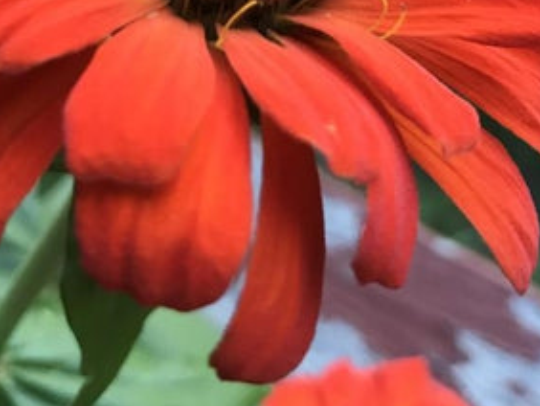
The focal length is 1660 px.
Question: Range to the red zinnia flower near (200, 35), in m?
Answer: 0.158 m

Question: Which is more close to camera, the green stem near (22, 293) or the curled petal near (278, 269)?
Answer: The curled petal

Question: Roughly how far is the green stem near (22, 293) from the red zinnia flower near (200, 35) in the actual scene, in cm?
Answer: 5.1 cm

